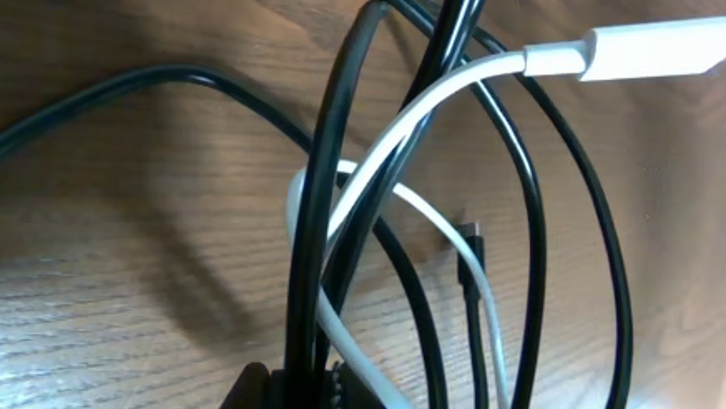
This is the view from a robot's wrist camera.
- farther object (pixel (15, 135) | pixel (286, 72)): pixel (286, 72)
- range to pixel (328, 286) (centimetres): 10.1
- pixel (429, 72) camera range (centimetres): 9.7
